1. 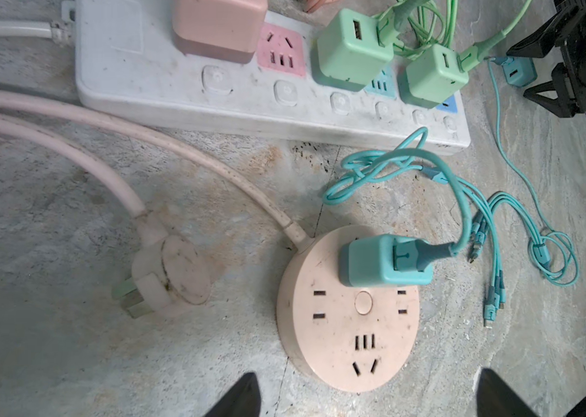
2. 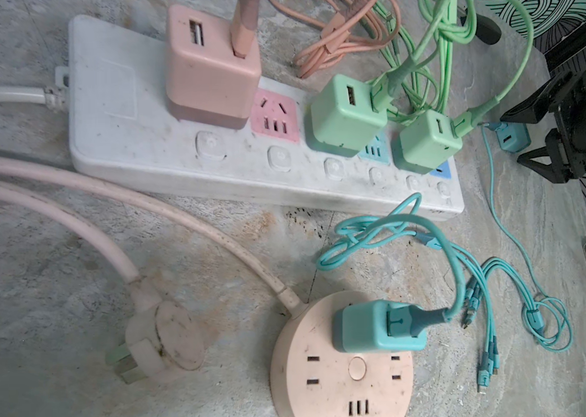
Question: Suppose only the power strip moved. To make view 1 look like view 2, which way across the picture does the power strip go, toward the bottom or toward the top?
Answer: toward the bottom

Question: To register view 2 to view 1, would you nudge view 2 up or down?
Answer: up

